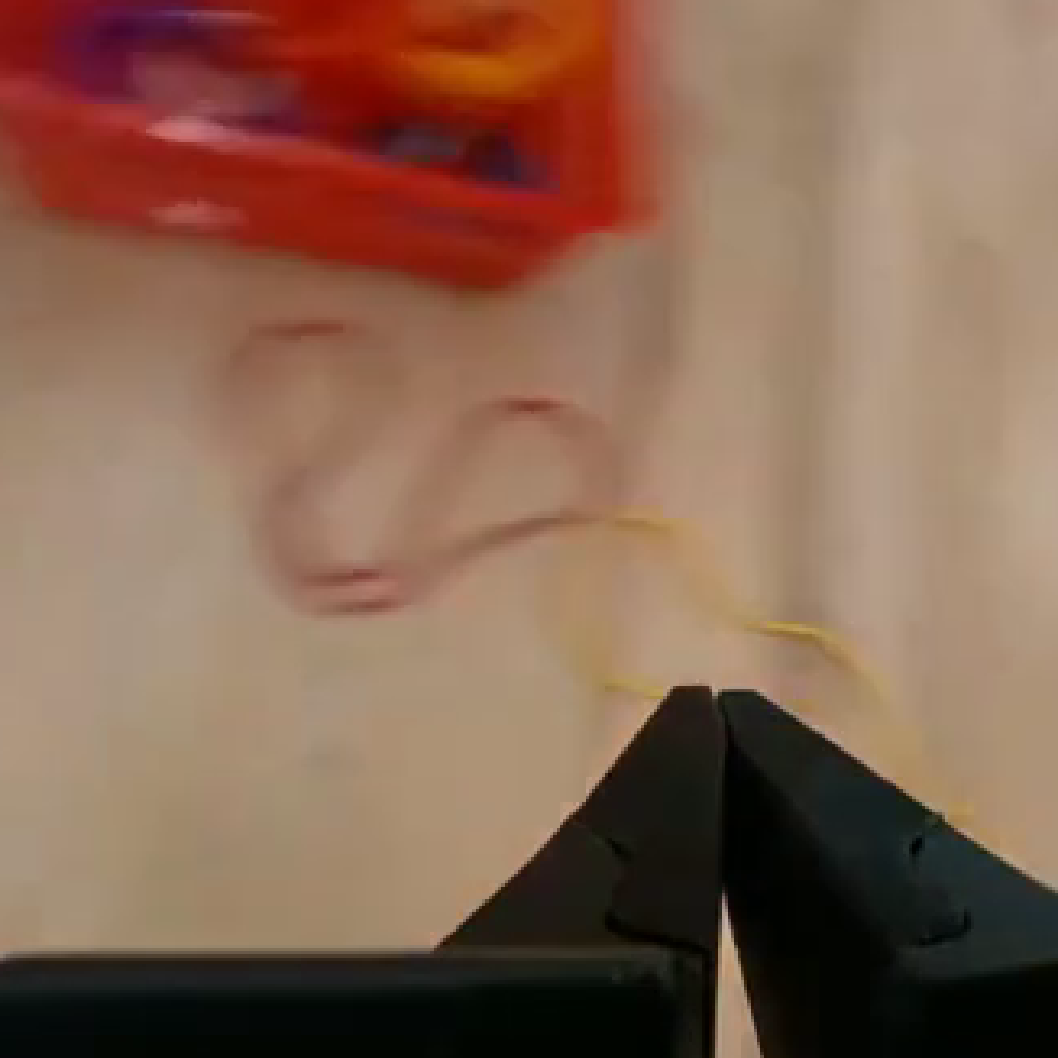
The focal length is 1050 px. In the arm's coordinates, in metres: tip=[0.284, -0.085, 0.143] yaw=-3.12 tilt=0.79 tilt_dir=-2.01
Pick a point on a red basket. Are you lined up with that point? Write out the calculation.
Red basket: pixel (263, 189)
Spot straight below the gripper: (401, 826)
Gap right in the image ~ -0.048 m
Gap up in the image ~ 0.133 m
Image right, in the arm's axes = (cos(yaw), sin(yaw)) = (cos(-3.12), sin(-3.12)) = (-1.000, -0.022)
Image up, in the arm's axes = (-sin(yaw), cos(yaw)) = (0.022, -1.000)
Move = gap right * image right + gap up * image up = -0.048 * (-1.000, -0.022) + 0.133 * (0.022, -1.000) = (0.051, -0.132) m
Goal = tip + move = (0.284, -0.085) + (0.051, -0.132) = (0.335, -0.217) m
Distance to move = sqrt(0.051**2 + (-0.132)**2) = 0.142 m
Lined up (within 0.02 m)? 0.142 >= 0.02, so no
